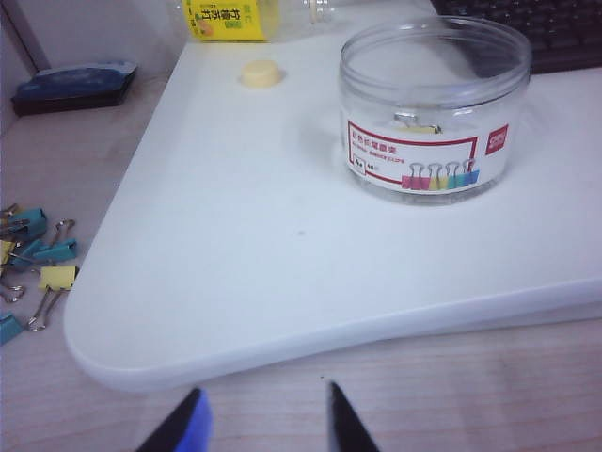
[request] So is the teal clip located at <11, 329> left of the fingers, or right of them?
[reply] Left
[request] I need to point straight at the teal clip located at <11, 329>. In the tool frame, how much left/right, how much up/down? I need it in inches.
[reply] Left: 7.0 in, down: 4.2 in
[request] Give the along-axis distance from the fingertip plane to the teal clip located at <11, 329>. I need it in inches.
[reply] 5.4 in
